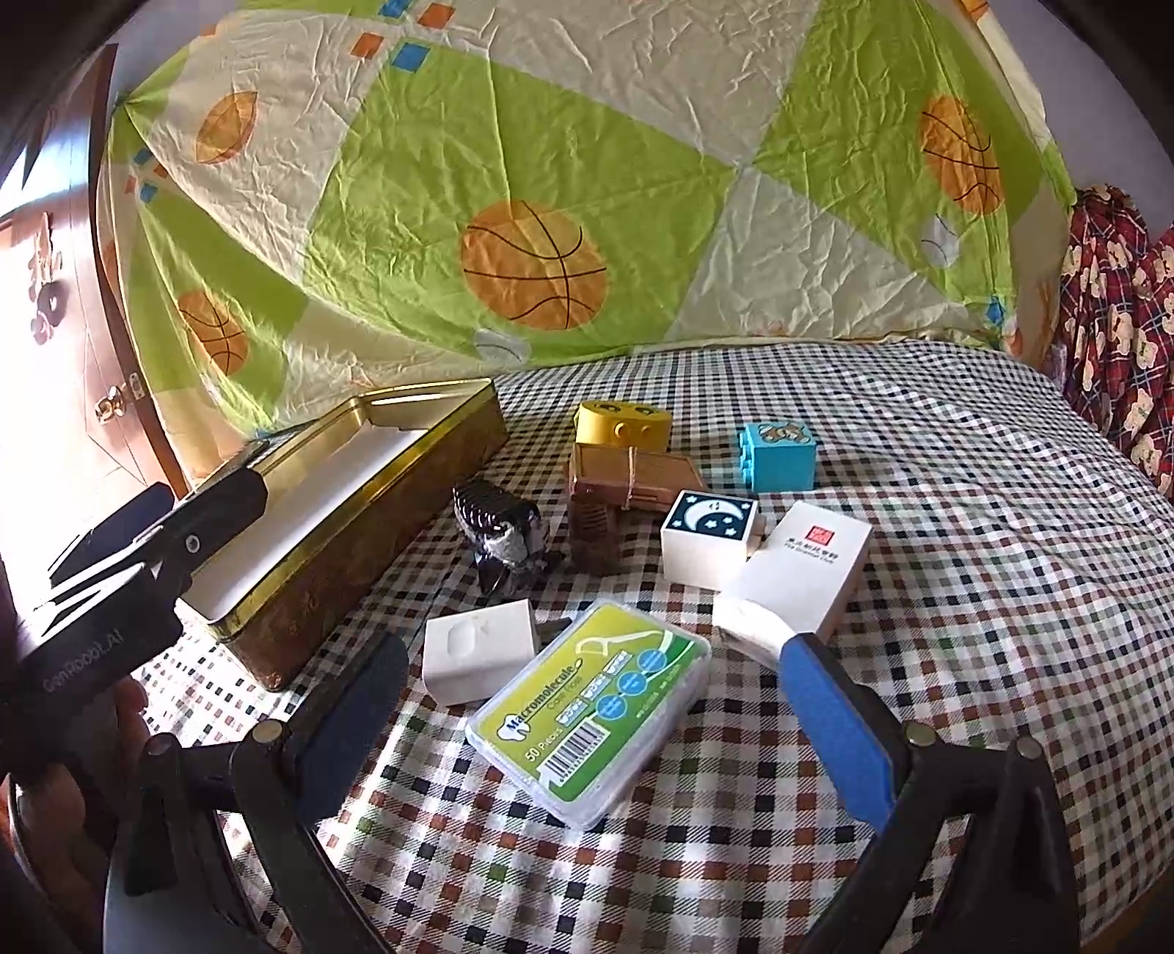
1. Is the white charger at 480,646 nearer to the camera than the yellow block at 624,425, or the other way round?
The white charger
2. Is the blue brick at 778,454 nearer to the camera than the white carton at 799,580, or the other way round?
The white carton
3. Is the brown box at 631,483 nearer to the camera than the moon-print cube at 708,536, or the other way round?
The moon-print cube
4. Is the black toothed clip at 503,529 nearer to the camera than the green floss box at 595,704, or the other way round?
The green floss box
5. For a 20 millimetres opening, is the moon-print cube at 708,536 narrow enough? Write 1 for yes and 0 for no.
0
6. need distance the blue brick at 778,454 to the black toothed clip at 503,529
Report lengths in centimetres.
15.3 centimetres
